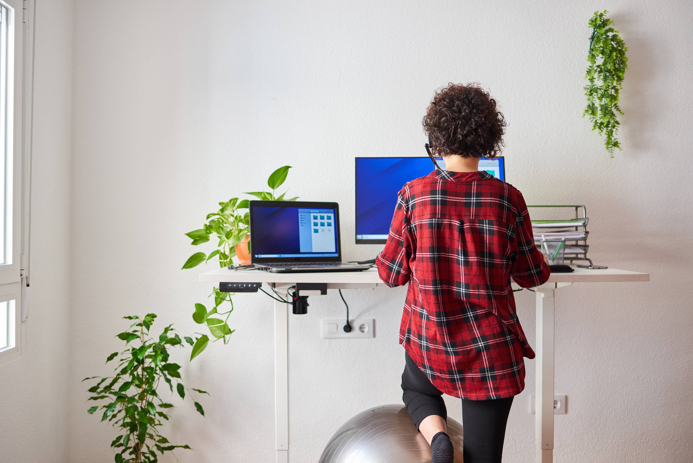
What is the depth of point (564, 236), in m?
1.57
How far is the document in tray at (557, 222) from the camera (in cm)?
160.0
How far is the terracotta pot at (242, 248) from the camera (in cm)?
168.3
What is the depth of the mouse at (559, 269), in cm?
141.1
